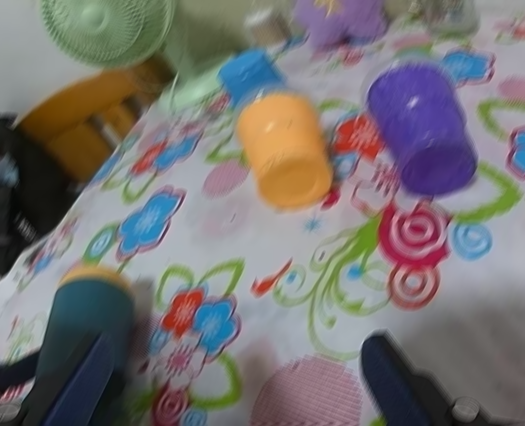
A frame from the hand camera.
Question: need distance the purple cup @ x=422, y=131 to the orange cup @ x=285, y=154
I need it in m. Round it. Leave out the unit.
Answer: 0.09

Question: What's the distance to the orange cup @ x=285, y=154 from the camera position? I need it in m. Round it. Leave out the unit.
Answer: 0.23

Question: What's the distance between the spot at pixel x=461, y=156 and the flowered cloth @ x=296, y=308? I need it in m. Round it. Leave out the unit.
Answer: 0.14

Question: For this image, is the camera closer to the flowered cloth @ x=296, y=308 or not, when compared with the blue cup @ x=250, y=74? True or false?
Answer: True.

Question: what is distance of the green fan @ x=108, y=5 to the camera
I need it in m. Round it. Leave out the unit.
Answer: 0.40

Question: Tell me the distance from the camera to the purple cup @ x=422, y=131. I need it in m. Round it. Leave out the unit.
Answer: 0.19

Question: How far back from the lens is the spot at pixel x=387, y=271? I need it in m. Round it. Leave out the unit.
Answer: 0.19

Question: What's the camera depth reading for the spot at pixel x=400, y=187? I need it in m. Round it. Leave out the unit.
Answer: 0.23

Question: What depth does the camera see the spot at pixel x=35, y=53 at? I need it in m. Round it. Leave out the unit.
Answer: 0.73

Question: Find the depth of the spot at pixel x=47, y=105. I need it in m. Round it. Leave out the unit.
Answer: 0.82

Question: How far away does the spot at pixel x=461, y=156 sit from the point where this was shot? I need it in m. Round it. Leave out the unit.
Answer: 0.18

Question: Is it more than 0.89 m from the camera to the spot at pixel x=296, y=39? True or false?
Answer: False.

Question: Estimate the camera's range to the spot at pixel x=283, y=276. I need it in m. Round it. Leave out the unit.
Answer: 0.23

